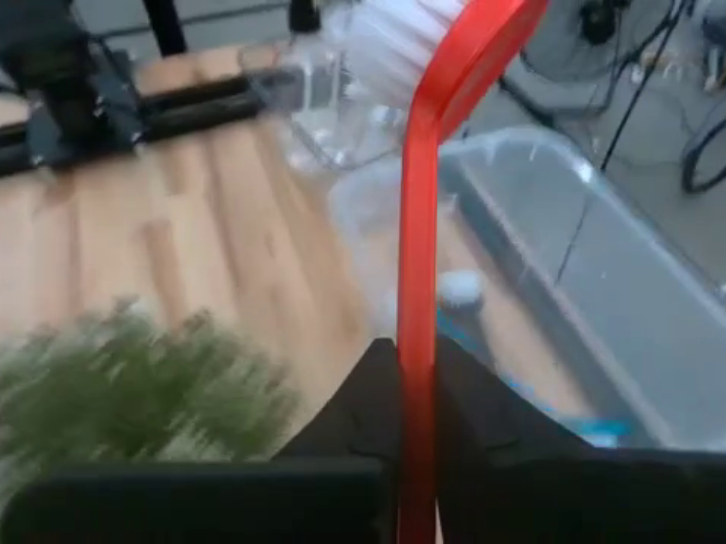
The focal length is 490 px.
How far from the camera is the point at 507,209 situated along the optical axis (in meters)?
0.425

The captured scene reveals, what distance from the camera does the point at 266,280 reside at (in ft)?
1.556

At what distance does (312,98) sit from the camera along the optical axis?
0.500m

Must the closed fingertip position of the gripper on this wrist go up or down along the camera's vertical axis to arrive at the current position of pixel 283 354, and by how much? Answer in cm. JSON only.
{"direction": "down", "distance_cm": 5.3}

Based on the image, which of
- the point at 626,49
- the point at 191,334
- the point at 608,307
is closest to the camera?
the point at 191,334

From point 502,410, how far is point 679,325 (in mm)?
294

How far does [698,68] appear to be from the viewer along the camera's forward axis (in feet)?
7.212

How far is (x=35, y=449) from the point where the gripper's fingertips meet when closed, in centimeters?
15.4

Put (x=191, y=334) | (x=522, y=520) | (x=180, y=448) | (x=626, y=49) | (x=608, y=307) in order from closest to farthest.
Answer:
1. (x=522, y=520)
2. (x=180, y=448)
3. (x=191, y=334)
4. (x=608, y=307)
5. (x=626, y=49)

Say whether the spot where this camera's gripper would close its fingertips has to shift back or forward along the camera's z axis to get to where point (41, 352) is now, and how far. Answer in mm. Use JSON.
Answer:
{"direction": "forward", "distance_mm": 83}

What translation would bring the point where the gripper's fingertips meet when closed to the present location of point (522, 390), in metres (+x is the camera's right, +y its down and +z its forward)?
(0.123, 0.079, 0.297)

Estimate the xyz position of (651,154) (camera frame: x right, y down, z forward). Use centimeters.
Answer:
(108.8, -44.2, 184.8)

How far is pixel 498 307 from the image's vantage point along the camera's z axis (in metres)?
0.456

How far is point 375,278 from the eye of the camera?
11.66 inches

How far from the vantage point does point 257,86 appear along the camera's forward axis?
56.9cm

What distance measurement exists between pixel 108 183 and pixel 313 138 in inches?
9.47

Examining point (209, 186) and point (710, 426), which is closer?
point (710, 426)

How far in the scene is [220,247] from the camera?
498mm

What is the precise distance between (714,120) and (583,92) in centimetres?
52.1

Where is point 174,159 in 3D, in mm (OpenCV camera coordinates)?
(-222, -133, 576)

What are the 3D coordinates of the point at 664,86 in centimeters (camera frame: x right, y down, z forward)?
(130.9, -80.3, 212.1)

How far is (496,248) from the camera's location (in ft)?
1.607

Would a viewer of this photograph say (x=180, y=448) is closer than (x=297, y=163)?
Yes

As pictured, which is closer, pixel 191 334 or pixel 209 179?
pixel 191 334

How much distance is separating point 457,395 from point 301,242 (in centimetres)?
43.6

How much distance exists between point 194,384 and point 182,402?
0.012 meters

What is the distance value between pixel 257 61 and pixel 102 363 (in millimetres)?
461
